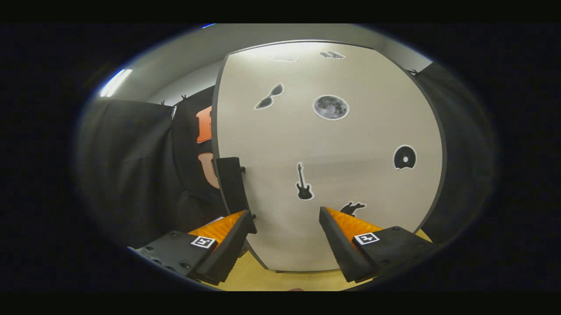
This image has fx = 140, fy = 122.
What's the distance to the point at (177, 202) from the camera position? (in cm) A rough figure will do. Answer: 85 centimeters
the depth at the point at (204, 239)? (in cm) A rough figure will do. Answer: 7 centimeters
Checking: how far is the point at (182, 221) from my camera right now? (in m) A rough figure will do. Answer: 0.83 meters
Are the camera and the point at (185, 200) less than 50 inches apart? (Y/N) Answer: Y
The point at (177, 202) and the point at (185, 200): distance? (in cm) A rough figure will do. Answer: 7 centimeters
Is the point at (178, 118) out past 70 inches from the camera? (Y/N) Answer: N
